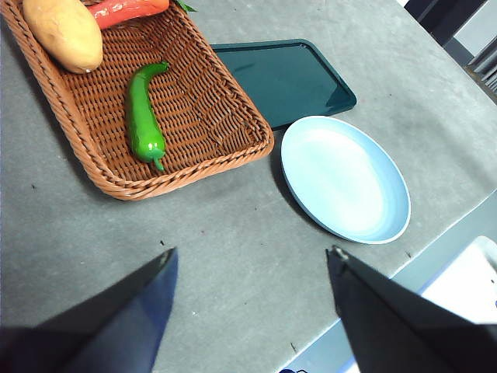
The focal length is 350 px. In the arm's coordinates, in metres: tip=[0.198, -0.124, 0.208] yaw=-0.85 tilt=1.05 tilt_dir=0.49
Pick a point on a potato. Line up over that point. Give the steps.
Potato: at (64, 33)
Where the gripper would land: (161, 362)
Error right in the picture ≈ -0.146 m
Error up in the picture ≈ 0.261 m
Picture right, in the arm's axes = (cos(yaw), sin(yaw)) = (cos(-0.85), sin(-0.85)) = (0.660, -0.751)
Picture up, in the arm's axes = (-sin(yaw), cos(yaw)) = (0.751, 0.660)
Move = error right × picture right + error up × picture up = -0.146 × (0.660, -0.751) + 0.261 × (0.751, 0.660) = (0.100, 0.282) m
Goal = tip + move = (0.198, -0.124) + (0.100, 0.282) = (0.298, 0.158) m
Length of the move = √(0.100² + 0.282²) = 0.299 m
Lined up to begin with (within 0.02 m)? 0.299 ≥ 0.02, so no
